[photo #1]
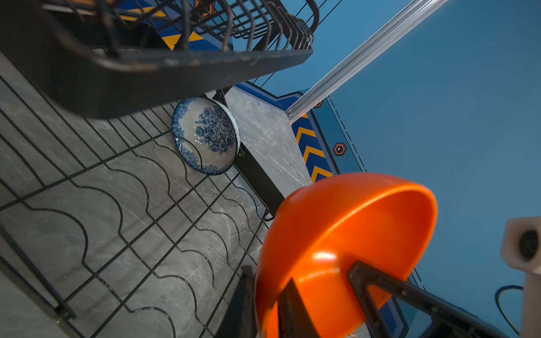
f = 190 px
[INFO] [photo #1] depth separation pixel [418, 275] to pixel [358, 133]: 120 mm
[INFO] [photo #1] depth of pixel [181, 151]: 322 mm
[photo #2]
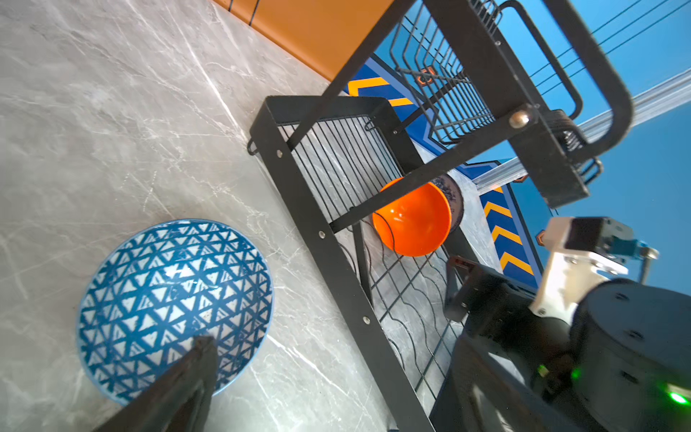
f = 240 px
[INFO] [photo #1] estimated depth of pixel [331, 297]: 145 mm
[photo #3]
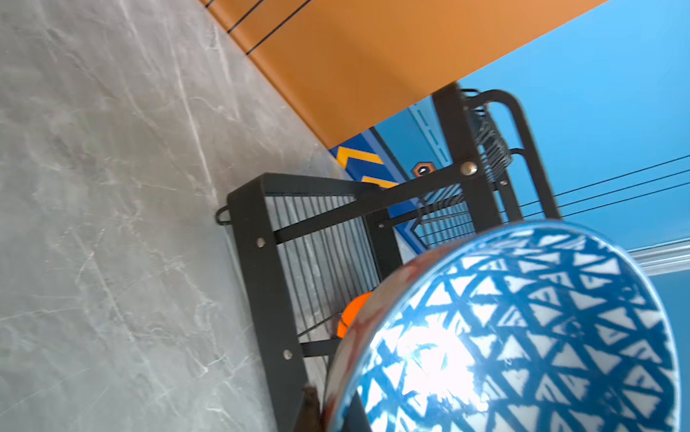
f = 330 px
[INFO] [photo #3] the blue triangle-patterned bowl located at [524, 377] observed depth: 131 mm
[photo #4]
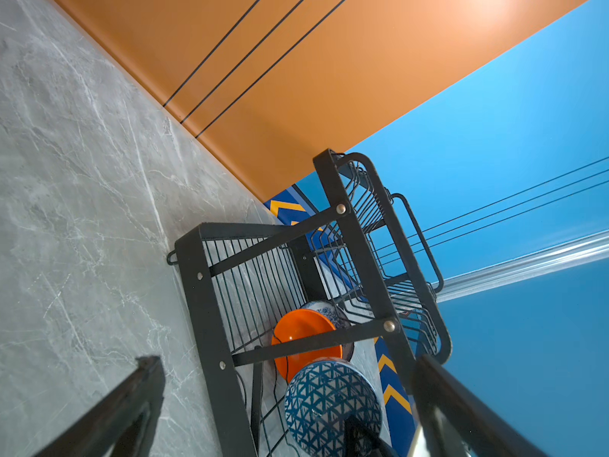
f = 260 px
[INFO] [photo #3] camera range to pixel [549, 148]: 583 mm
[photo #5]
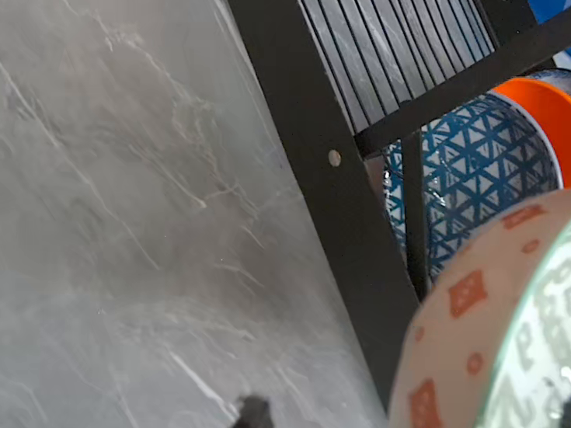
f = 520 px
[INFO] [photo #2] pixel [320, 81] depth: 469 mm
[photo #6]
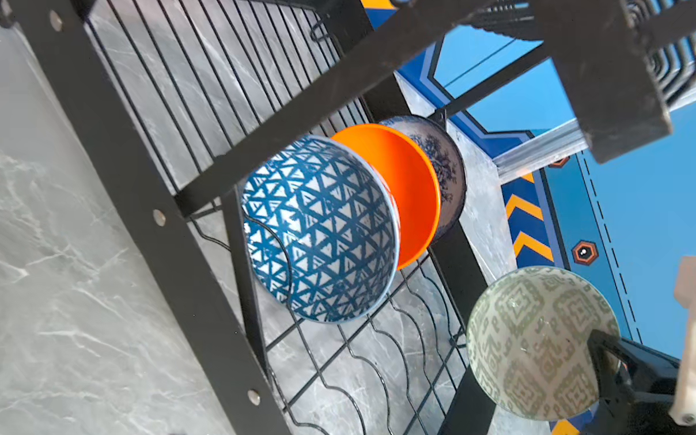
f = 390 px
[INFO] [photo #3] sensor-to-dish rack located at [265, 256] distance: 296 mm
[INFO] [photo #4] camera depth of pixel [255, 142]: 509 mm
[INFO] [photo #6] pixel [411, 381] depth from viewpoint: 376 mm
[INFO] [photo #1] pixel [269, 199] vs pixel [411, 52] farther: Pixel [411, 52]
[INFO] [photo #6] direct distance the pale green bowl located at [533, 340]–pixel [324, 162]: 233 mm
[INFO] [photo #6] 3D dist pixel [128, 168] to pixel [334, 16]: 301 mm
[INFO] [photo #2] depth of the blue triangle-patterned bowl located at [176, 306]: 206 mm
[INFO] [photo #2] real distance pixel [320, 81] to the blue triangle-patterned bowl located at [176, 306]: 421 mm
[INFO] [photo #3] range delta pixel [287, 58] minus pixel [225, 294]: 169 mm
